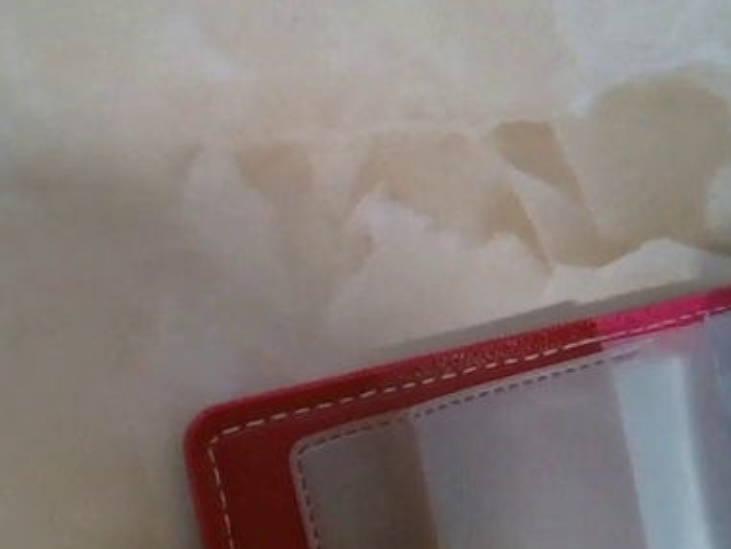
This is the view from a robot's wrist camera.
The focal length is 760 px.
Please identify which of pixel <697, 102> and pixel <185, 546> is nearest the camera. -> pixel <185, 546>
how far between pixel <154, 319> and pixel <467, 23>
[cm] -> 5.7
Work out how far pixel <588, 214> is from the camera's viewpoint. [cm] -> 11.2
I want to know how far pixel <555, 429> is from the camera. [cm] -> 10.7
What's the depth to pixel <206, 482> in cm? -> 8.9
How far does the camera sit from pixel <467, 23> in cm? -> 10.6
